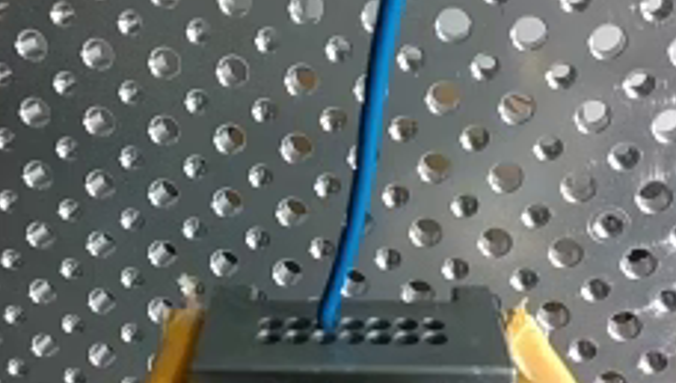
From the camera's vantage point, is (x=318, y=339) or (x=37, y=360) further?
(x=37, y=360)

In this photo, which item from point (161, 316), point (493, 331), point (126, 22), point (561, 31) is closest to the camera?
point (493, 331)

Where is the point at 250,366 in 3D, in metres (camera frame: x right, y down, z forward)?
(-0.011, 0.022, 0.114)

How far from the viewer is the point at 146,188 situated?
0.27 metres

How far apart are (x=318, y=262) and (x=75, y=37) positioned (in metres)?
0.10

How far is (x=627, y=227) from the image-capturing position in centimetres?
24.9

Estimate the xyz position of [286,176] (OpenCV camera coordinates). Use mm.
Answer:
(-15, -4, 261)

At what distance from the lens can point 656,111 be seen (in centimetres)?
23.7

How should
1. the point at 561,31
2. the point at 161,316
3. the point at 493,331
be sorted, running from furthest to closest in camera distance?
the point at 161,316 → the point at 561,31 → the point at 493,331

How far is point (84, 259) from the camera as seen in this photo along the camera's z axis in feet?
0.93

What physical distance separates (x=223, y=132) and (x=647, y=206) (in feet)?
0.40

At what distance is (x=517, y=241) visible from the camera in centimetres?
25.6

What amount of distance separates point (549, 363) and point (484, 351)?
12 mm

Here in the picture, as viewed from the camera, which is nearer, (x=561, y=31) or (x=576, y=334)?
(x=561, y=31)

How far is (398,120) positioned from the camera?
25.2cm

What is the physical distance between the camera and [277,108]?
25.6cm

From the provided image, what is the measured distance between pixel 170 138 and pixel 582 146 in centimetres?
11.9

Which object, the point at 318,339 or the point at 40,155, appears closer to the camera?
the point at 318,339

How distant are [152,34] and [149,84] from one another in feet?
0.05

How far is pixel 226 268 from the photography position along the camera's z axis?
0.910 feet

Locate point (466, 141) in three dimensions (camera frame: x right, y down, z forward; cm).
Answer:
(3.6, -1.4, 25.2)

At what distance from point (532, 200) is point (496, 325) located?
137 millimetres

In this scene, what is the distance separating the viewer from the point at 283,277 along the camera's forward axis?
0.904 ft
